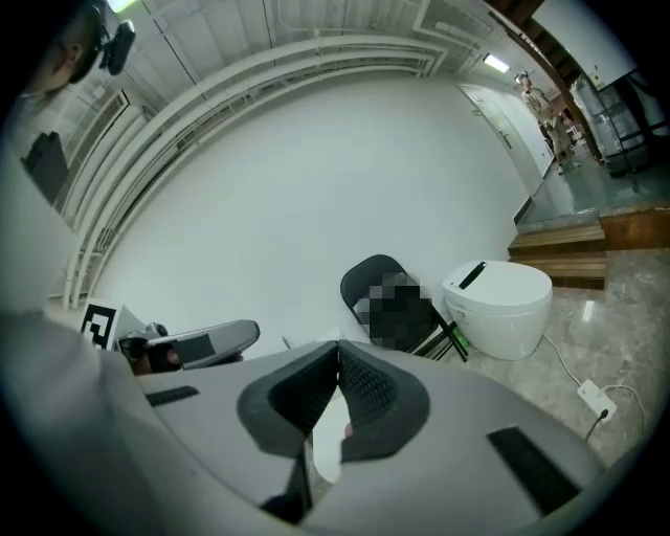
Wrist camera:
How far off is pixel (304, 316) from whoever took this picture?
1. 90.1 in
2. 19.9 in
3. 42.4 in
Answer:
3
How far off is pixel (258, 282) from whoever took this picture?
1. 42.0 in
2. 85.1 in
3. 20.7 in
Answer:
1
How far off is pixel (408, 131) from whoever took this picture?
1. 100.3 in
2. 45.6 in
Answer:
2
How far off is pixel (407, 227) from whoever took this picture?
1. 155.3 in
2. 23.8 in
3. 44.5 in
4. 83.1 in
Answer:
3
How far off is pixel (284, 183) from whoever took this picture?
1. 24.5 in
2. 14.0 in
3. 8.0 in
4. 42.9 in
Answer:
4
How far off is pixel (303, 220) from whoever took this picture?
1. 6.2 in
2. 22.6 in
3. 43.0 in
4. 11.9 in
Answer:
3
